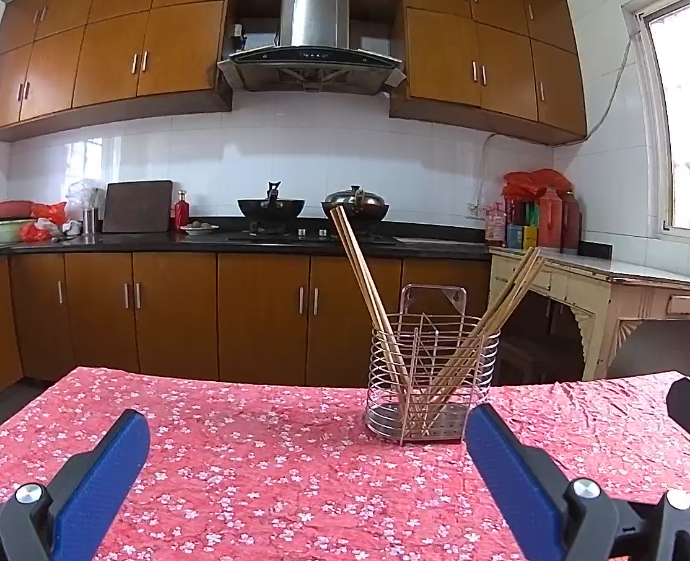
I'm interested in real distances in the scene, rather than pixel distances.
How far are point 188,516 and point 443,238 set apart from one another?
204.4 cm

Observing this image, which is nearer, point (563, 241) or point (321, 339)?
point (321, 339)

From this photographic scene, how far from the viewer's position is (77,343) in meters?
1.439

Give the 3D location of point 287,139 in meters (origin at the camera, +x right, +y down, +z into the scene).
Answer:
(-0.300, -0.766, 1.955)

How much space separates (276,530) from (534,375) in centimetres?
119.5

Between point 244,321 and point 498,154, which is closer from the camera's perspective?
point 244,321

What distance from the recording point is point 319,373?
1589 millimetres

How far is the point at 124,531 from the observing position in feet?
0.698

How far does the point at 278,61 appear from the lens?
4.868ft

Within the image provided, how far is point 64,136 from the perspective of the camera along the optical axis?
177.7cm

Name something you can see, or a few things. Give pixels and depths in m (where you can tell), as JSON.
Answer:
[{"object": "wire utensil holder", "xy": [429, 387]}, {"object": "cream side table", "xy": [618, 294], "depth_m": 0.802}, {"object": "red flowered cloth", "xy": [277, 518], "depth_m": 0.265}]

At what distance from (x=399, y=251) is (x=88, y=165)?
1.843m

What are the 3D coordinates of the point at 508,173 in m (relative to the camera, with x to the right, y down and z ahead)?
(1.000, -0.651, 2.121)

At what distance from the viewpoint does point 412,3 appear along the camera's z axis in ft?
5.101

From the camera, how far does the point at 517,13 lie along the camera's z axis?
1612mm

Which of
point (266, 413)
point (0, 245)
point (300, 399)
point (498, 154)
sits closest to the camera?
point (266, 413)

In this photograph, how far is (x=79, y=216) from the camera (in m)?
1.783

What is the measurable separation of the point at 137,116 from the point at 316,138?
103.2 cm
